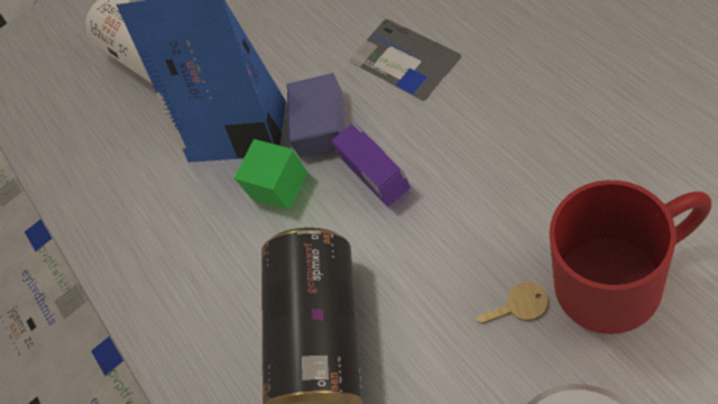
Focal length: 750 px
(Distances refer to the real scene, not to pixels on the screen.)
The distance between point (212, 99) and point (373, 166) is 14.6 centimeters.
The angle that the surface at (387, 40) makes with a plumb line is 90 degrees.
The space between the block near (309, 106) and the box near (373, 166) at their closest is 0.4 centimeters.
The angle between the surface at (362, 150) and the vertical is 90 degrees.
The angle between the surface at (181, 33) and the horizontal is 68 degrees.
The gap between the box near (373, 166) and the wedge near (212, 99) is 5.7 centimeters.
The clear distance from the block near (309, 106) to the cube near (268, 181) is 1.0 centimeters.
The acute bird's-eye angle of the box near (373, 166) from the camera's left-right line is 52 degrees.
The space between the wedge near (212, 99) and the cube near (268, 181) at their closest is 0.5 centimeters.
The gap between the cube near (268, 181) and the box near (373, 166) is 3.0 centimeters.
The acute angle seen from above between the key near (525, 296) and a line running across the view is 36 degrees.
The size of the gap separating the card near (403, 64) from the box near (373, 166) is 5.6 centimeters.
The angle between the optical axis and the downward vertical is 31 degrees.
